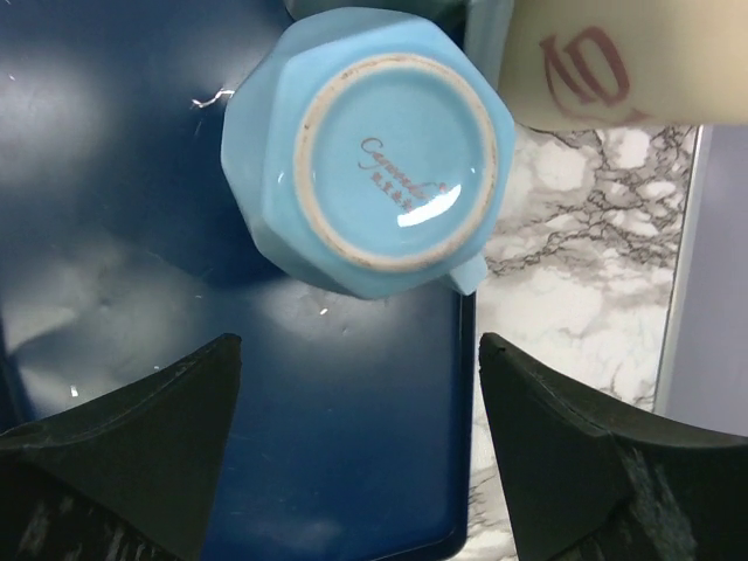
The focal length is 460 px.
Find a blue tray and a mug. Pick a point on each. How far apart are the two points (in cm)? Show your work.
Blue tray: at (131, 263), depth ≈ 19.2 cm
Mug: at (367, 149), depth ≈ 9.9 cm
Gap in the image plane ≈ 10.4 cm
Depth gap = 19.2 − 9.9 = 9.3 cm
Straight-line distance = √(gap in the image plane² + depth gap²) = √(10.4² + 9.3²) = 14.0 cm
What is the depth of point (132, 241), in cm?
19.0
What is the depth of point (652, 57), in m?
0.13
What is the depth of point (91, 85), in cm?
17.1
